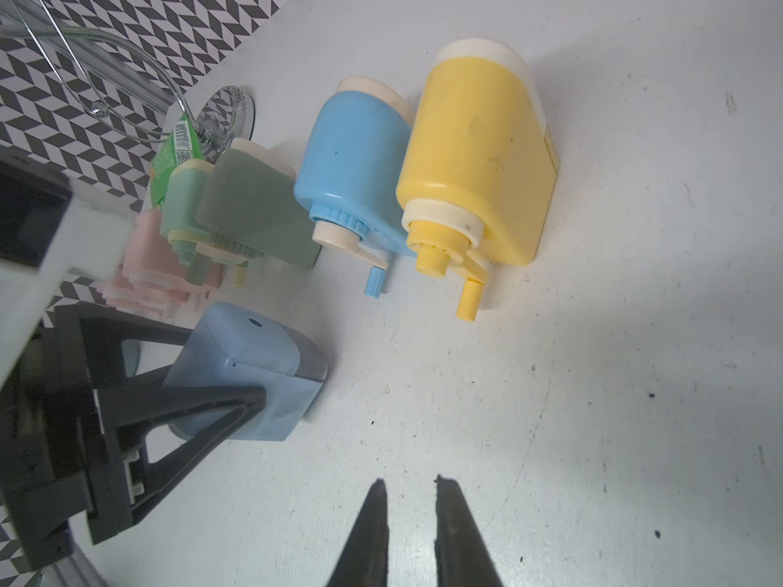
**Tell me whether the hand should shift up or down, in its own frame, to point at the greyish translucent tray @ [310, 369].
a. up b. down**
b. down

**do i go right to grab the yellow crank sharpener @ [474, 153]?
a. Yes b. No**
a. Yes

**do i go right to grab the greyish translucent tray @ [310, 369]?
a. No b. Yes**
a. No

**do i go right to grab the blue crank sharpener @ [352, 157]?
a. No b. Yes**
a. No

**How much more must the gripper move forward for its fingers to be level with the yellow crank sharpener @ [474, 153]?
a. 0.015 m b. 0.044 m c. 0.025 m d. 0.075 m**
d. 0.075 m

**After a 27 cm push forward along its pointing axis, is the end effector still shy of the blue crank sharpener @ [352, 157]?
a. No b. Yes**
a. No

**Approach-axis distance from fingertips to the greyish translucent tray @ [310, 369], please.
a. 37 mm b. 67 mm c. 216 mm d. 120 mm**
d. 120 mm

